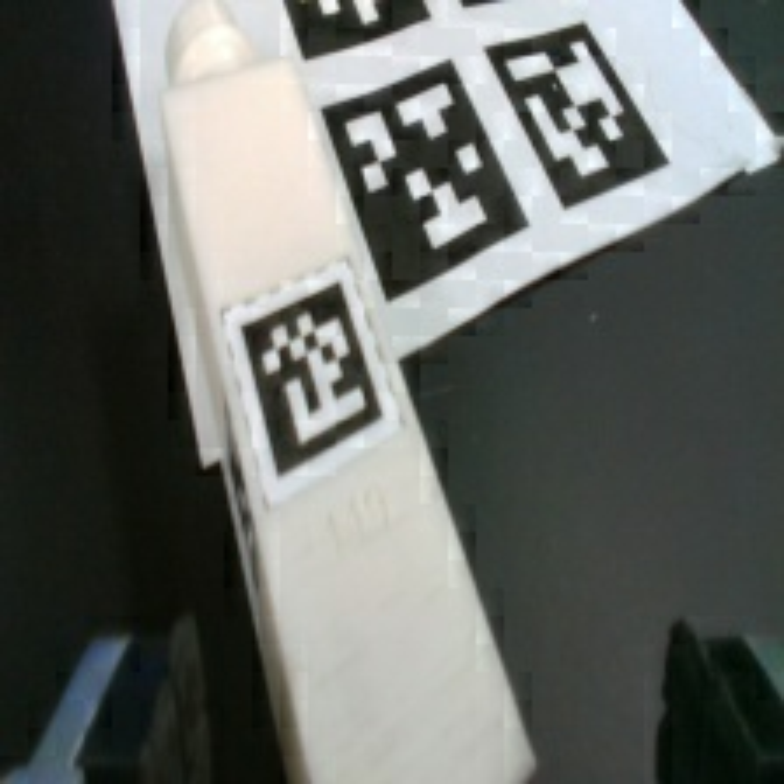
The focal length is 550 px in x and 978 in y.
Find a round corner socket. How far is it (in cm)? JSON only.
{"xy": [204, 40], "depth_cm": 13.5}
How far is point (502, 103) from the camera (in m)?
0.19
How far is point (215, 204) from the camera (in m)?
0.11
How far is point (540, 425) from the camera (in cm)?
14.2
